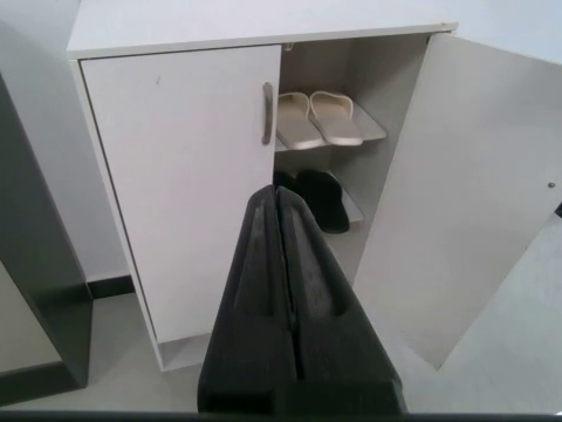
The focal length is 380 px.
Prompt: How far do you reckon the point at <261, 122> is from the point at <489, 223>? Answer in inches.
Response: 14.8 inches

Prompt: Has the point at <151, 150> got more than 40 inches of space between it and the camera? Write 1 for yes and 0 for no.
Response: 0

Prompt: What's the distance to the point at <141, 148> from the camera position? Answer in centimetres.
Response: 50.5 centimetres

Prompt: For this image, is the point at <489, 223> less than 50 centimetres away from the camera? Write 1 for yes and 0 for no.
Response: 0

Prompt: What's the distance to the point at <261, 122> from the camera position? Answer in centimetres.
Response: 54.0 centimetres

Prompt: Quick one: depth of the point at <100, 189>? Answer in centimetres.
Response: 81.0 centimetres

